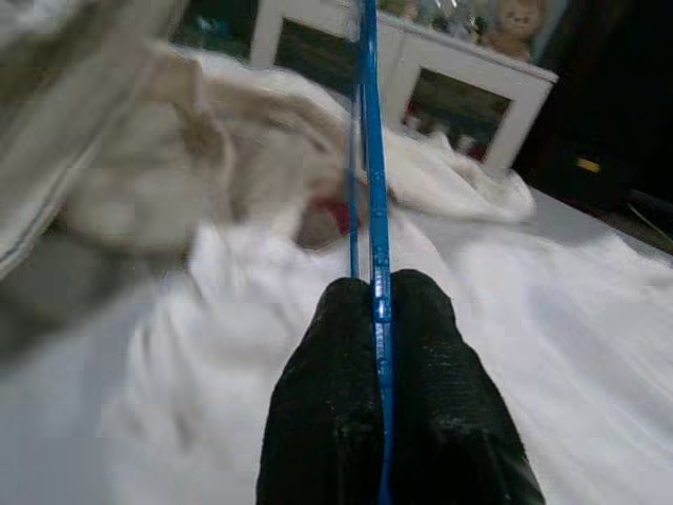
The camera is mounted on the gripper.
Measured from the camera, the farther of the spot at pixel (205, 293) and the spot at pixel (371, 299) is the spot at pixel (205, 293).
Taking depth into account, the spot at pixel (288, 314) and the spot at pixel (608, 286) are 0.272 m apart.
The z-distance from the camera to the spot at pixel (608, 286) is 0.323 m.
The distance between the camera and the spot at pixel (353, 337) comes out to 0.071 m.
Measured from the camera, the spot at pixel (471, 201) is 0.461 m away.
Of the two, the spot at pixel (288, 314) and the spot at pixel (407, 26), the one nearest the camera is the spot at pixel (288, 314).
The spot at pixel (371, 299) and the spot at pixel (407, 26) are 1.160 m apart.
